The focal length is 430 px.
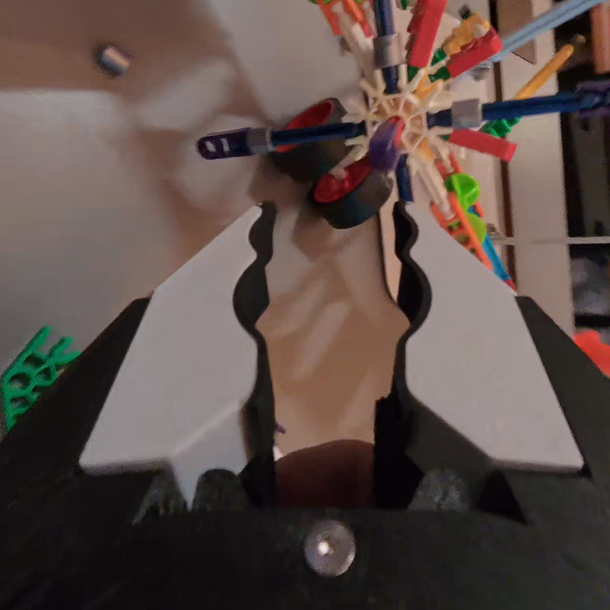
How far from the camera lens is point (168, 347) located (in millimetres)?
83

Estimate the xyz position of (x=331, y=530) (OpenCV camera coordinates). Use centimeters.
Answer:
(0.4, 2.6, 5.6)

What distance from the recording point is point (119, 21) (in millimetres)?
167

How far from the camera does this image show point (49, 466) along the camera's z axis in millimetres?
68

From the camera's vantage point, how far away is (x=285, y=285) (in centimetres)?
23.3

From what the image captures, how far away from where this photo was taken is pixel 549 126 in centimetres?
46.9

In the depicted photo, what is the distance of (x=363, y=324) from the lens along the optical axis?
274 mm

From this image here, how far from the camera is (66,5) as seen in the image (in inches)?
6.10

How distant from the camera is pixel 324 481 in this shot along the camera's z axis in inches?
7.96

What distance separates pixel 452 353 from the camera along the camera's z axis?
0.079m
